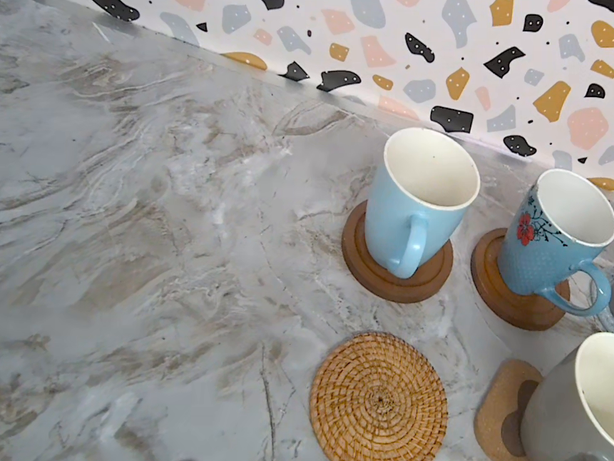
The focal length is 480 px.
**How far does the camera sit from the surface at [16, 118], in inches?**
approximately 18.6 in

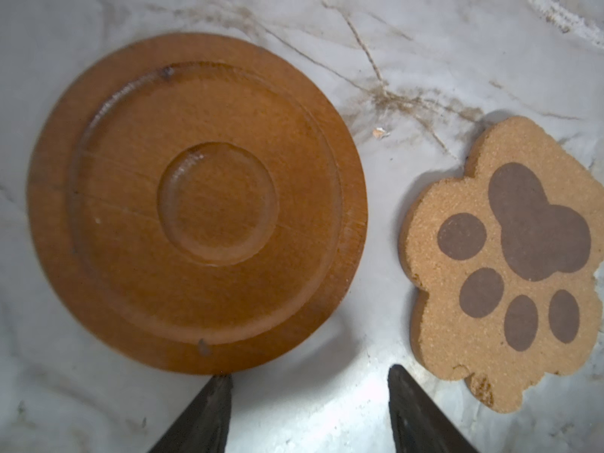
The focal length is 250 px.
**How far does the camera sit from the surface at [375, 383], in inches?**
approximately 3.9 in

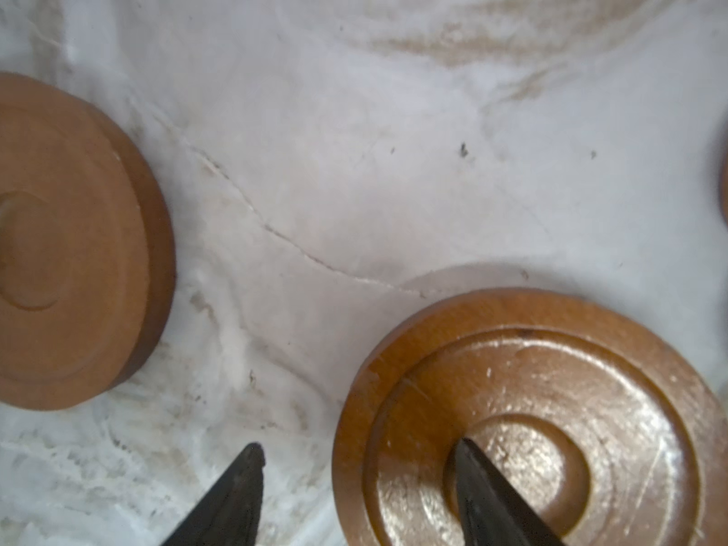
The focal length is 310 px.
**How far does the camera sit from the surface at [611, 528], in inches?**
approximately 3.3 in

